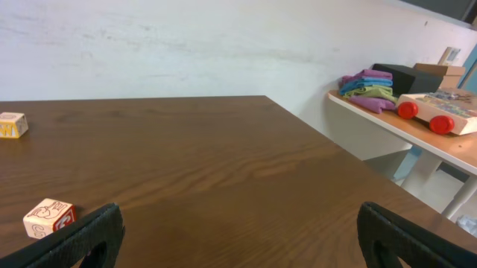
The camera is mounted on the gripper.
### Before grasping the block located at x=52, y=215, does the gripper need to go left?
yes

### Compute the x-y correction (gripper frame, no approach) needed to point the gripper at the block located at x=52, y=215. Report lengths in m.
left 0.188 metres, down 0.107 metres

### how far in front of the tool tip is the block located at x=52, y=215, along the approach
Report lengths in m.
0.114 metres

